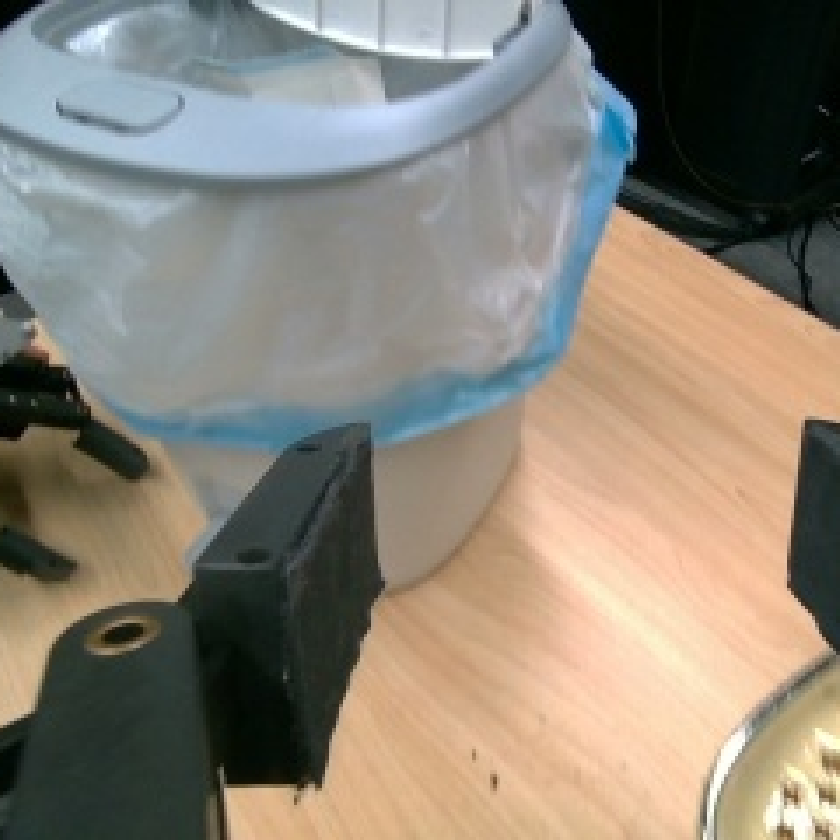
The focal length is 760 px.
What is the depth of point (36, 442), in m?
0.463
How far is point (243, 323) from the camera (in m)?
0.247
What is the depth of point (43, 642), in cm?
37.1
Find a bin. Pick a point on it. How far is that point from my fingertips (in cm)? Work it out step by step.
Where the fingertips would meet: at (580, 464), depth ≈ 11.2 cm
Bin: at (306, 299), depth ≈ 24.3 cm
Forward = object depth - fingertip depth = 24.3 - 11.2 = 13.1 cm
Right of the fingertips ≈ -7.7 cm
Down from the fingertips ≈ -4.5 cm
Straight-line distance = √(forward² + right² + down²) = √(13.1² + (-7.7)² + (-4.5)²) = 15.8 cm
